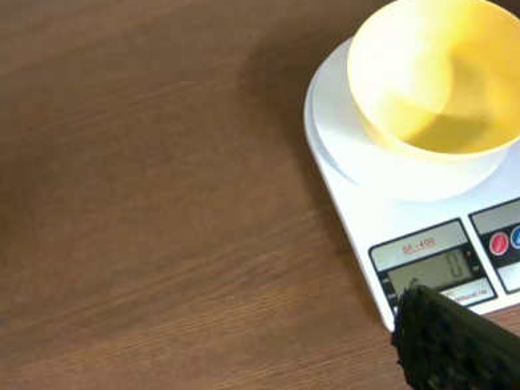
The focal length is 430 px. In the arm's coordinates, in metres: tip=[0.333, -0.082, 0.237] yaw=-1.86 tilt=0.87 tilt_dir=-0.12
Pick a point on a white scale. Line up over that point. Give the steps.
White scale: at (478, 228)
Where the gripper would land: (263, 322)
Offset right in the image ≈ 0.151 m
Offset up in the image ≈ 0.060 m
Image right, in the arm's axes = (cos(yaw), sin(yaw)) = (cos(-1.86), sin(-1.86)) = (-0.285, -0.958)
Image up, in the arm's axes = (-sin(yaw), cos(yaw)) = (0.958, -0.285)
Move = offset right · image right + offset up · image up = 0.151 · (-0.285, -0.958) + 0.060 · (0.958, -0.285) = (0.014, -0.162) m
Goal = tip + move = (0.333, -0.082) + (0.014, -0.162) = (0.347, -0.244) m
Distance to move = √(0.014² + (-0.162)²) = 0.163 m
Lined up already (within 0.02 m)? 0.163 ≥ 0.02, so no
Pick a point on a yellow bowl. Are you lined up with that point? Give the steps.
Yellow bowl: at (448, 68)
Where the gripper would land: (263, 322)
Offset right in the image ≈ 0.147 m
Offset up in the image ≈ 0.173 m
Image right, in the arm's axes = (cos(yaw), sin(yaw)) = (cos(-1.86), sin(-1.86)) = (-0.285, -0.958)
Image up, in the arm's axes = (-sin(yaw), cos(yaw)) = (0.958, -0.285)
Move = offset right · image right + offset up · image up = 0.147 · (-0.285, -0.958) + 0.173 · (0.958, -0.285) = (0.124, -0.190) m
Goal = tip + move = (0.333, -0.082) + (0.124, -0.190) = (0.457, -0.272) m
Distance to move = √(0.124² + (-0.190)²) = 0.227 m
Lined up (within 0.02 m)? 0.227 ≥ 0.02, so no
